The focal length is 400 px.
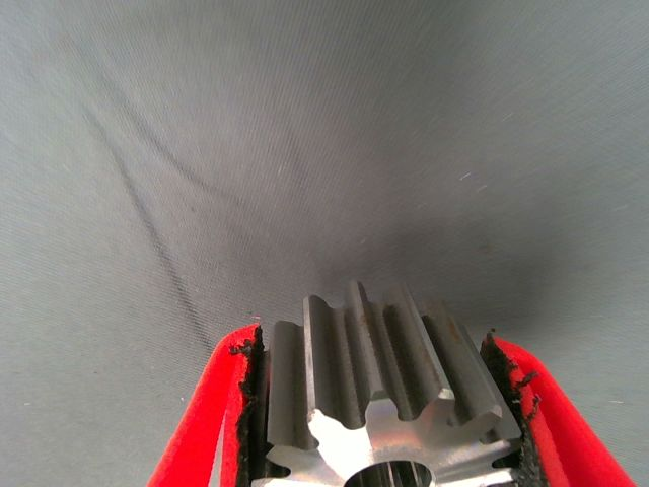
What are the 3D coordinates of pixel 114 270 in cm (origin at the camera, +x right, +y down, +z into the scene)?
(-6.5, 0.7, 11.8)

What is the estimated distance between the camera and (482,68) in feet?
0.295

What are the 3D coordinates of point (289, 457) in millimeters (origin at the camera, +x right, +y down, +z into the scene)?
(-7, 35, 67)

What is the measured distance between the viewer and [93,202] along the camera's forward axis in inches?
4.20

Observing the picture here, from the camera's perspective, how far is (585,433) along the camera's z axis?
64 mm

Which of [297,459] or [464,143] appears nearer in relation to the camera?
[297,459]

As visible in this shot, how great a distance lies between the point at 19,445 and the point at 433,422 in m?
0.182

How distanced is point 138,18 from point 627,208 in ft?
0.429

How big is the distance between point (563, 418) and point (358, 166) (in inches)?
2.73

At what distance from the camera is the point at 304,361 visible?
0.079 metres

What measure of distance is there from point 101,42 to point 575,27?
105mm

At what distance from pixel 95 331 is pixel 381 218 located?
3.97 inches

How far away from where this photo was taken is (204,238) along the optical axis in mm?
112

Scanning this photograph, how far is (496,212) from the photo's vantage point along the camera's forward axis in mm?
108

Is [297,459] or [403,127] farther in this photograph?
[403,127]

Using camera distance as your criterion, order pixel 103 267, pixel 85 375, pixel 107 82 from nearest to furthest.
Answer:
pixel 107 82
pixel 103 267
pixel 85 375

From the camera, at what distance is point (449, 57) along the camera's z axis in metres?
0.089

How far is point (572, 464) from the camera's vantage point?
61mm

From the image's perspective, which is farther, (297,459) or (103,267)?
(103,267)

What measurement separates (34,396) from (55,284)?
2.26 inches

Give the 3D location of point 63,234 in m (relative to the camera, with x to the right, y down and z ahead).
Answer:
(-0.077, -0.004, 0.112)

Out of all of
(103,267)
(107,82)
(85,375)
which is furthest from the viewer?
(85,375)

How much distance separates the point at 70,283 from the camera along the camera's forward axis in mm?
121
